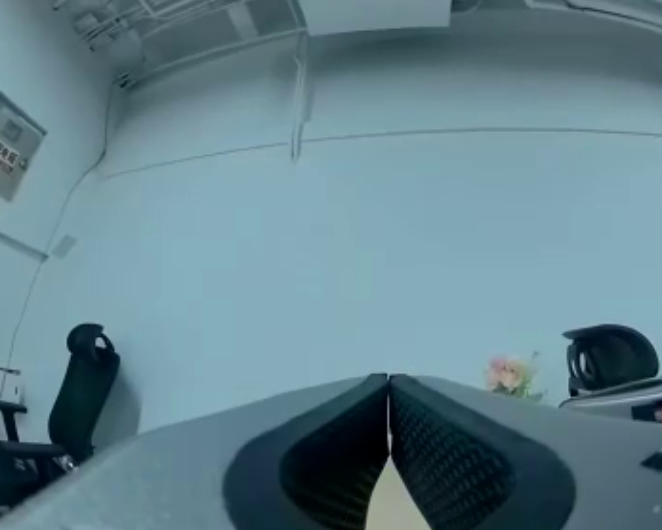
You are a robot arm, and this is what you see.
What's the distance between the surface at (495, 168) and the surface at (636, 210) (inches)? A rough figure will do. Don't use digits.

Twenty-nine inches.

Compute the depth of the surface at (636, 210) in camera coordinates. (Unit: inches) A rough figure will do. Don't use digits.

Thirty-four inches.

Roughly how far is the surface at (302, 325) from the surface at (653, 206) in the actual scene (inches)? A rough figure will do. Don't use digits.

Sixty-seven inches.

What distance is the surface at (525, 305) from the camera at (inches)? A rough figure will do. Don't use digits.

Thirty-seven inches.

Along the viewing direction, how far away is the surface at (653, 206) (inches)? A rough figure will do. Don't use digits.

Thirty-two inches.

